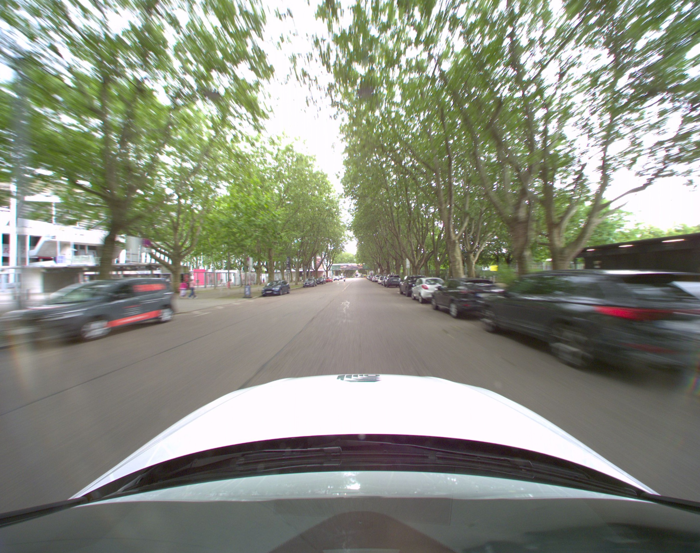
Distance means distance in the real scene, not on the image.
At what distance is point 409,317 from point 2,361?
1068 cm

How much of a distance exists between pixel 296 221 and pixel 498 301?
29461 millimetres

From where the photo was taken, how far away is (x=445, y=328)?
7833 millimetres

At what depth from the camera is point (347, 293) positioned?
76.0 feet

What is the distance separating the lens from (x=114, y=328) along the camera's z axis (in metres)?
8.07

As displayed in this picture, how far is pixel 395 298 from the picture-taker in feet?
60.3

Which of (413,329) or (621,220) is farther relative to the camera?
(621,220)

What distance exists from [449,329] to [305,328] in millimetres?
4272

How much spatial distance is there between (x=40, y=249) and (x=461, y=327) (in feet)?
294

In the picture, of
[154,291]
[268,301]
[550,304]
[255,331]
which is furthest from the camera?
[268,301]

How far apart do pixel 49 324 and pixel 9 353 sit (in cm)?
110

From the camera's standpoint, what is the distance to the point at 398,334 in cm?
705

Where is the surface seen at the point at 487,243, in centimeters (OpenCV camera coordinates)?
(1954, -457, 3865)

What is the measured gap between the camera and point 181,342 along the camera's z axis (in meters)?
6.71

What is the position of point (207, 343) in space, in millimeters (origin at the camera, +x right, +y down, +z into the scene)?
(-3686, 1688, 6533)

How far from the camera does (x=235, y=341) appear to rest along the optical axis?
260 inches

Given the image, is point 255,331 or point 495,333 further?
point 255,331

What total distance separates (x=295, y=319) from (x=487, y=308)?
6342 millimetres

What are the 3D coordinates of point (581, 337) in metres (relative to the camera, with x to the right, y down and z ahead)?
(3.63, 0.99, 4.20)

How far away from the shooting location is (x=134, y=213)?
11.9 m

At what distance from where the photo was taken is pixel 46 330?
664cm

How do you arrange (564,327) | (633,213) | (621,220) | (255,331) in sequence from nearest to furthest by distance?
(564,327) → (255,331) → (621,220) → (633,213)
